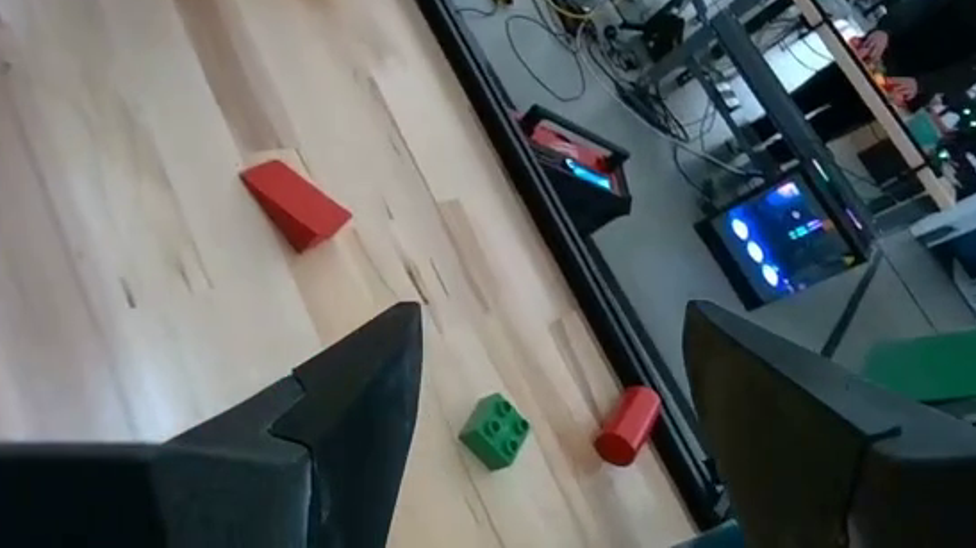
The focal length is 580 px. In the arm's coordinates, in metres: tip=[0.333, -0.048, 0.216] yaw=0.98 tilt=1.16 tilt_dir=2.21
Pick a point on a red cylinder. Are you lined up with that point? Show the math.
Red cylinder: pixel (625, 423)
Where the gripper would land if it went straight down: (204, 535)
Gap right in the image ≈ 0.259 m
Gap up in the image ≈ 0.103 m
Image right, in the arm's axes = (cos(yaw), sin(yaw)) = (cos(0.98), sin(0.98)) = (0.557, 0.830)
Image up, in the arm's axes = (-sin(yaw), cos(yaw)) = (-0.830, 0.557)
Move = gap right × image right + gap up × image up = 0.259 × (0.557, 0.830) + 0.103 × (-0.830, 0.557) = (0.059, 0.272) m
Target = tip + move = (0.333, -0.048) + (0.059, 0.272) = (0.392, 0.224) m
Distance to move = √(0.059² + 0.272²) = 0.278 m
Lined up (within 0.02 m)? 0.278 ≥ 0.02, so no
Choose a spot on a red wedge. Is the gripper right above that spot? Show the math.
Red wedge: pixel (297, 200)
Where the gripper would land if it went straight down: (204, 535)
Gap right in the image ≈ -0.007 m (as if seen from straight overhead; perspective puts the point's pixel right of the landing spot)
Gap up in the image ≈ 0.174 m
Image right, in the arm's axes = (cos(yaw), sin(yaw)) = (cos(0.98), sin(0.98)) = (0.557, 0.830)
Image up, in the arm's axes = (-sin(yaw), cos(yaw)) = (-0.830, 0.557)
Move = gap right × image right + gap up × image up = -0.007 × (0.557, 0.830) + 0.174 × (-0.830, 0.557) = (-0.148, 0.091) m
Target = tip + move = (0.333, -0.048) + (-0.148, 0.091) = (0.185, 0.043) m
Distance to move = √((-0.148)² + 0.091²) = 0.174 m
Lined up (within 0.02 m)? 0.174 ≥ 0.02, so no
